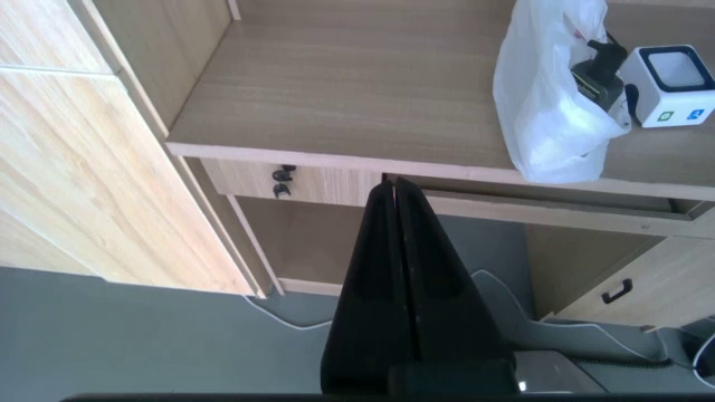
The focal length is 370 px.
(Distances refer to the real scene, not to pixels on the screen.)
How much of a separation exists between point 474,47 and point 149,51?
0.52 meters

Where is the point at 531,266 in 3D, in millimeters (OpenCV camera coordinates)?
(565, 193, 1182)

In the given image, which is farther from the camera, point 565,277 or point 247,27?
point 565,277

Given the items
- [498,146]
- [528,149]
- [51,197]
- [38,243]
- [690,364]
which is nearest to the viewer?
[528,149]

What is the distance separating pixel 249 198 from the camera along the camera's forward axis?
2.493 feet

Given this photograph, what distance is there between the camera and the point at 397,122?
544 millimetres

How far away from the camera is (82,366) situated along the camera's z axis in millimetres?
1028

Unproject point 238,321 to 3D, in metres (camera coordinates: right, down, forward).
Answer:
(-0.356, 0.344, 1.102)

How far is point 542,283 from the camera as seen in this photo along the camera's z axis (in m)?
1.09

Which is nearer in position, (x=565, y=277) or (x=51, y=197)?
(x=51, y=197)

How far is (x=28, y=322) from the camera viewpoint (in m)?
1.10

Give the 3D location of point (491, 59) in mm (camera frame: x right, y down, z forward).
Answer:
(234, -257, 636)

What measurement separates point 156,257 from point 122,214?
0.19 meters

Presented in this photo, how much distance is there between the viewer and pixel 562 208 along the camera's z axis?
58.2 cm

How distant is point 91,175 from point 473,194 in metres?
0.64

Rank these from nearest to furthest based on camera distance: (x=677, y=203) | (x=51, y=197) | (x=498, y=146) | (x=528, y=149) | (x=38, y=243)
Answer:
(x=528, y=149) < (x=498, y=146) < (x=677, y=203) < (x=51, y=197) < (x=38, y=243)

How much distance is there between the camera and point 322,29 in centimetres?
68.7

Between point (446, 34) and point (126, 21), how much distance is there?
0.52 m

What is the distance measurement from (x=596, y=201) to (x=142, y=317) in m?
1.21

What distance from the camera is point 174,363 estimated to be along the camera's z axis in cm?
103.5

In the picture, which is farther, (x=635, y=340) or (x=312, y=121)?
(x=635, y=340)

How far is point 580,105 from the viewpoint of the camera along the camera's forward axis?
1.285ft

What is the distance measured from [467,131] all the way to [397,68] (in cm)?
17.5
